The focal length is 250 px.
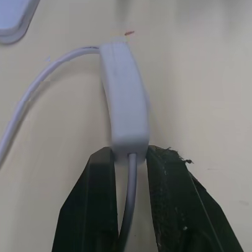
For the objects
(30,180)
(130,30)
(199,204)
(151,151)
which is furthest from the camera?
(130,30)

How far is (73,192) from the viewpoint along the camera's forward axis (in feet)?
0.24

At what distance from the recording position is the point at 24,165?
13.5 centimetres

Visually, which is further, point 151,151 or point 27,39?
point 27,39

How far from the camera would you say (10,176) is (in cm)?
13.3

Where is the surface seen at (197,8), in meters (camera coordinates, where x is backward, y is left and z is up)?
(-0.166, -0.047, 0.077)

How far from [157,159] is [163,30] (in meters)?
0.11

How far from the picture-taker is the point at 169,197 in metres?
0.07

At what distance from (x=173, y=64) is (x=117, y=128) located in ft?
0.26

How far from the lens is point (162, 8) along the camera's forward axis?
0.556 feet

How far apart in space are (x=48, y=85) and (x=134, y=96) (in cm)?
8.2

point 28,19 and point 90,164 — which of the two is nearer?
point 90,164

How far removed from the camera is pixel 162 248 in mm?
76

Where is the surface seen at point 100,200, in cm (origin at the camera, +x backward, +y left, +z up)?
(-6.7, 0.7, -2.1)

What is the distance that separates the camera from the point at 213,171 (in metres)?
0.12

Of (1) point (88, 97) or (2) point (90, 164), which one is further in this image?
(1) point (88, 97)

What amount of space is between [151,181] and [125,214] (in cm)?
1.7

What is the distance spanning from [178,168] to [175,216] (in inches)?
0.67

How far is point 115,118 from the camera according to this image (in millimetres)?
89

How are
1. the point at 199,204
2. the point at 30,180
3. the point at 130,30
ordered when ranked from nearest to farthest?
the point at 199,204, the point at 30,180, the point at 130,30

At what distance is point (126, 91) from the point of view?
0.09 metres

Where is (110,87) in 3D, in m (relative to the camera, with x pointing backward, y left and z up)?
(-0.095, 0.006, 0.015)

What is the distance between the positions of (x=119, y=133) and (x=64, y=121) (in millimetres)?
66
